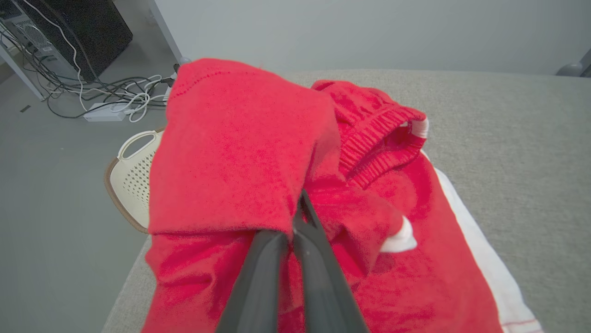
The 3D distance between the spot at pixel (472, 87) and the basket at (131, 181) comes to 769 millimeters.
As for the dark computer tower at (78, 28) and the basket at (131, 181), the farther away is the dark computer tower.
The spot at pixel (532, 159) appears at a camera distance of 179 millimeters.
